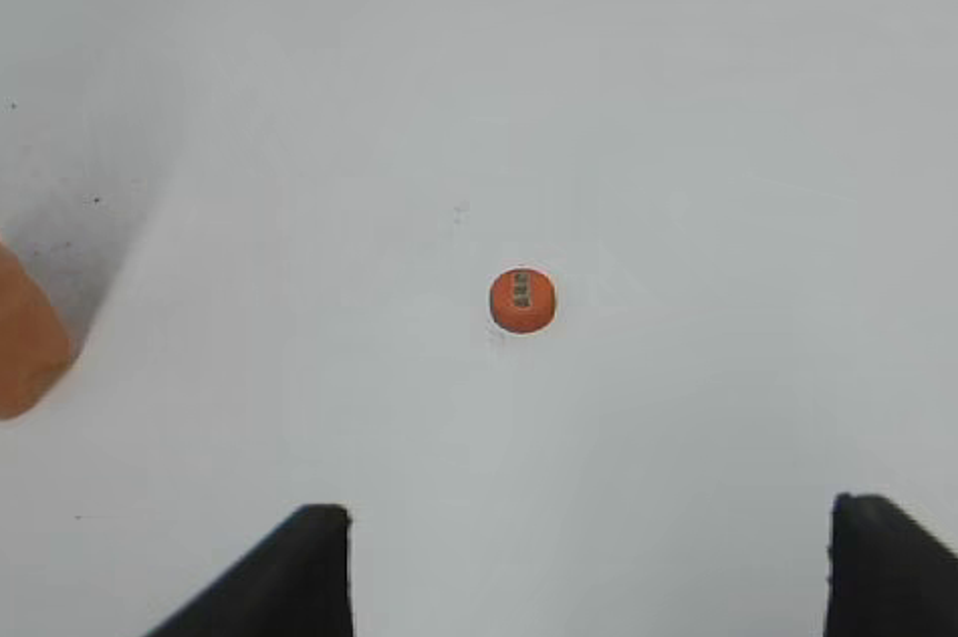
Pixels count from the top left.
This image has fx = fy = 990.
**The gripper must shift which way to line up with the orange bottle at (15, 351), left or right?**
Hmm, left.

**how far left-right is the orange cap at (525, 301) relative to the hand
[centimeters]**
Something like 2.4 centimeters left.

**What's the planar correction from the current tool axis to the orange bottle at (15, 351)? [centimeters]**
Move 21.6 centimeters left and 7.9 centimeters down.

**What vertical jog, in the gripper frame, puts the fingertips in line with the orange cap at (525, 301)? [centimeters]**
Move the gripper 7.7 centimeters down.

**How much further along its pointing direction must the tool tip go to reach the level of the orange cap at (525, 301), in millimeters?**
Roughly 299 millimeters.

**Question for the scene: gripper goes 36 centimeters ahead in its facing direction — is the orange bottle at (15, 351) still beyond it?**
No.

